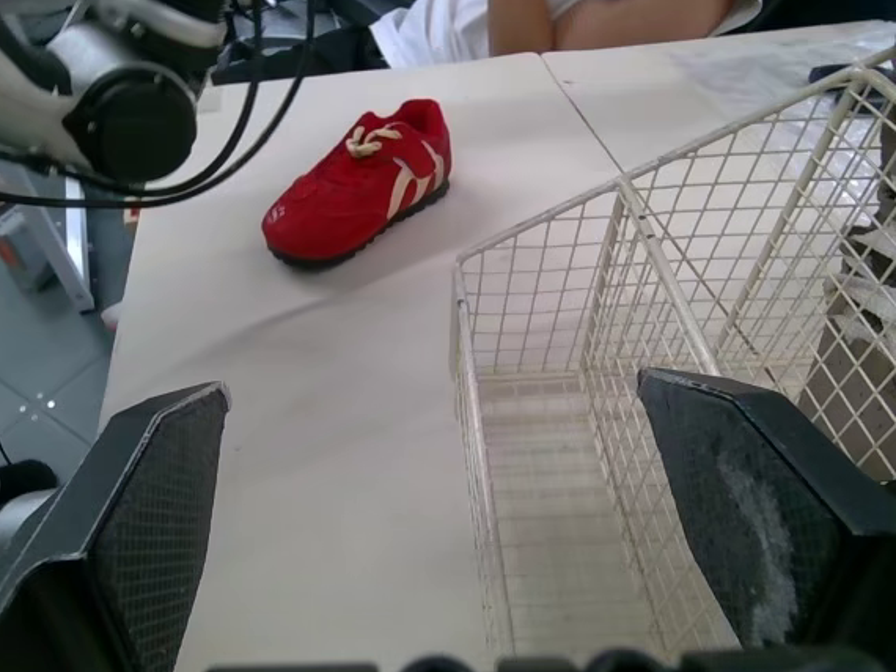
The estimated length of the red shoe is 154 millimetres.
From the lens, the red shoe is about 418 millimetres away.
